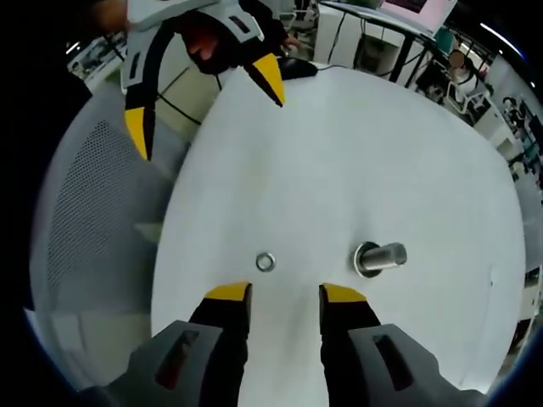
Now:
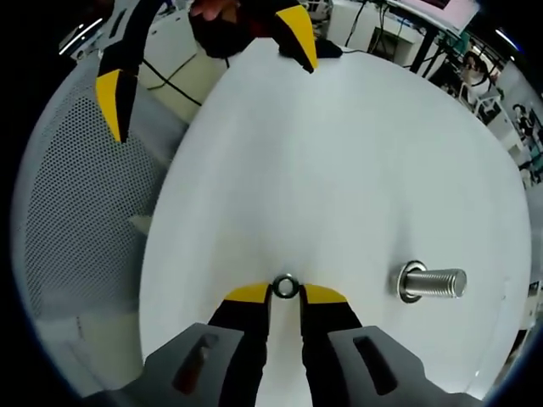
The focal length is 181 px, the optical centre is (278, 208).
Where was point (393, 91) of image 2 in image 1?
[362, 103]
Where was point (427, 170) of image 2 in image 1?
[388, 170]
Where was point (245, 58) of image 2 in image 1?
[234, 85]
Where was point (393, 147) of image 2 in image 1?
[355, 154]
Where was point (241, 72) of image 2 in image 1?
[232, 98]
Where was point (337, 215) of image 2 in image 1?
[303, 210]
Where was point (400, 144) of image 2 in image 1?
[363, 151]
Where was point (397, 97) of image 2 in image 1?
[366, 108]
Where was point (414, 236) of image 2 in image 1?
[373, 225]
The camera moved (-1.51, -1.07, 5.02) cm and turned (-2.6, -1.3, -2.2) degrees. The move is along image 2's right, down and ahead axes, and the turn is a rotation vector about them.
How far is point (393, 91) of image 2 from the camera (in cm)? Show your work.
Same point in image 1: (362, 103)
Lens distortion: too large to triangulate
Depth by eye ~ 19.3 cm
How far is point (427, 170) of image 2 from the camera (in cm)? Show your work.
Same point in image 1: (388, 170)
Lens distortion: too large to triangulate
Depth by eye ~ 15.2 cm
